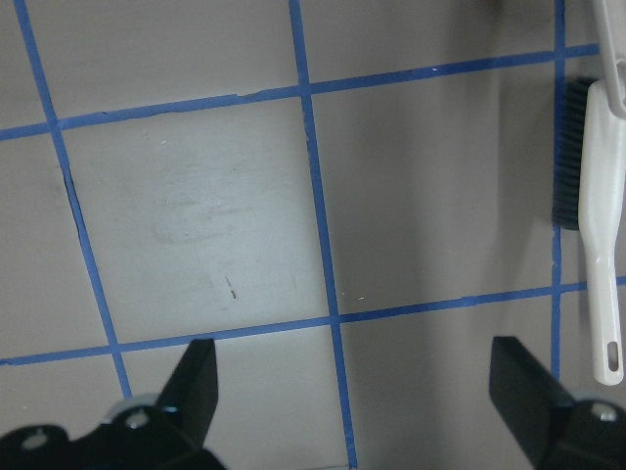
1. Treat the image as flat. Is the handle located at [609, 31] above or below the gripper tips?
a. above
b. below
a
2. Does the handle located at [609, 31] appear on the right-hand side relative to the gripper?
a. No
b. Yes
b
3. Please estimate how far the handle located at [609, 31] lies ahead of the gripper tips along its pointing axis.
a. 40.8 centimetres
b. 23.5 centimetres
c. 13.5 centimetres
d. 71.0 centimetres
b
